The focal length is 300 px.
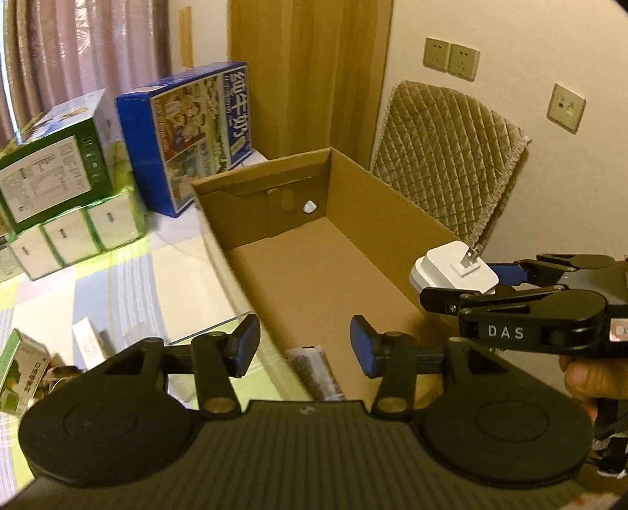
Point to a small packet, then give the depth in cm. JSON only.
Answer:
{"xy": [314, 370], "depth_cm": 28.7}

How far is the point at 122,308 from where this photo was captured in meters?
0.340

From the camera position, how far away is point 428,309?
207 millimetres

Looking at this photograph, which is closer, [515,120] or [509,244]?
[515,120]

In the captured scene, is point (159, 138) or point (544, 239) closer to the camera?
point (159, 138)

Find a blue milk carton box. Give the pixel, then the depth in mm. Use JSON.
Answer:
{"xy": [188, 133], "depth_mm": 438}

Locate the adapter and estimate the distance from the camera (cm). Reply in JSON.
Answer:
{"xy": [453, 271], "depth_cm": 20.8}

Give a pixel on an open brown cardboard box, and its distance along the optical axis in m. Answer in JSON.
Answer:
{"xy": [378, 220], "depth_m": 0.387}

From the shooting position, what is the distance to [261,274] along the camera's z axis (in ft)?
1.328

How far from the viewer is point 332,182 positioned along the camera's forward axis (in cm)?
44.7

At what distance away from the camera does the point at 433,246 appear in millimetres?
314

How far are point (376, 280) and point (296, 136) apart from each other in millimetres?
530

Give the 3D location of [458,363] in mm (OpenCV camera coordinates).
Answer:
(43, 32, 76)

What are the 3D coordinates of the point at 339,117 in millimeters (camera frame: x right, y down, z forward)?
(77, -411, 815)

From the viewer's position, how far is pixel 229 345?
10.1cm

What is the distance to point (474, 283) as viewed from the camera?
0.201 metres

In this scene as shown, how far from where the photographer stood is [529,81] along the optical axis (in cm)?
45.0

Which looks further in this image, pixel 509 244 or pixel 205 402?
pixel 509 244

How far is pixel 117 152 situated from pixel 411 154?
740 mm

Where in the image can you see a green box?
[54,177]

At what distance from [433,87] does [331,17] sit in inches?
12.85

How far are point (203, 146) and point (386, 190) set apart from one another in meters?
0.345
